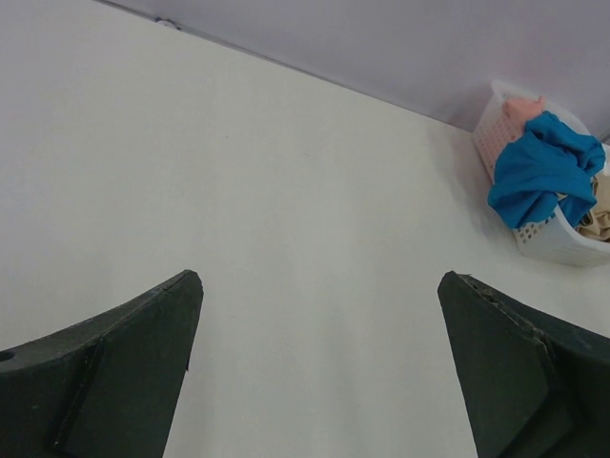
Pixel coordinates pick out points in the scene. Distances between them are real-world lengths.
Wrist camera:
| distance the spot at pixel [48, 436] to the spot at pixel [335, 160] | 0.518 m |
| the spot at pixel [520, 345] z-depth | 0.086 m |
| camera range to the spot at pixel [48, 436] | 0.069 m |
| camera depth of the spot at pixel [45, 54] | 0.462 m |
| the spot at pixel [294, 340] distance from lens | 0.397 m |
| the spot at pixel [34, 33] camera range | 0.472 m |
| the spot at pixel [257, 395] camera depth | 0.355 m |
